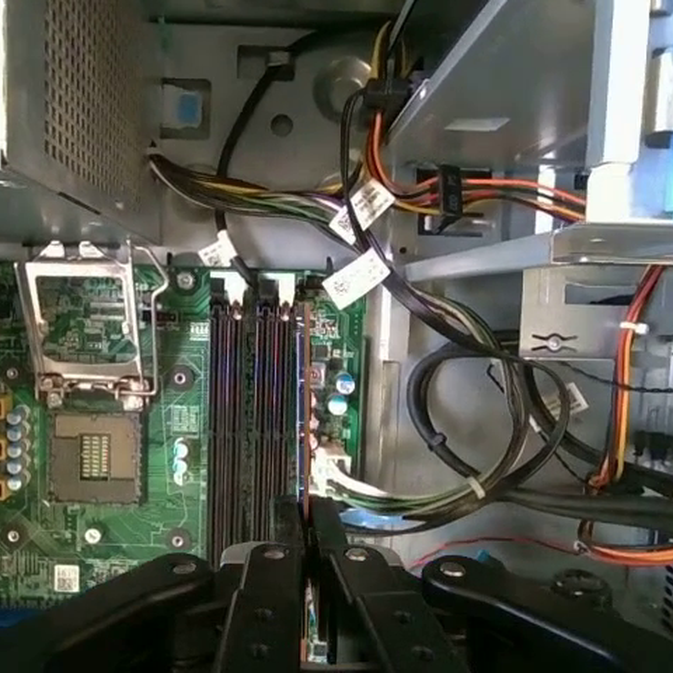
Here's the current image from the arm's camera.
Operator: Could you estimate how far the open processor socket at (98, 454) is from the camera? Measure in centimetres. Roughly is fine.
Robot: It's 25 centimeters away.
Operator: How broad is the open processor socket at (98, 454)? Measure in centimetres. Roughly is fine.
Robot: It's about 4 centimeters across.
